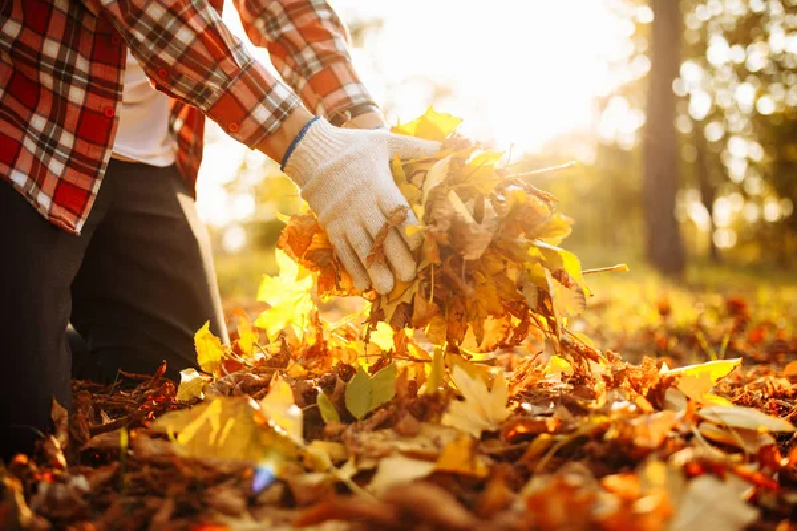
quick check: the yellow leaf at pixel [223, 432] or the spot at [138, 307] closer to cam? Answer: yellow leaf at pixel [223, 432]
Estimate the distance from the camera to the white knit glove at pixel [357, 195]. [cm] Number only. Answer: 91.6
Could you tell me how far apart the shirt cuff at pixel [253, 105] and the handful of leaves at pixel [464, 250] really are? [cm] Number only. Answer: 29.6
Where along the depth axis is the shirt cuff at pixel [253, 105], counting from the camera? [cm] Number only. Answer: 94.0
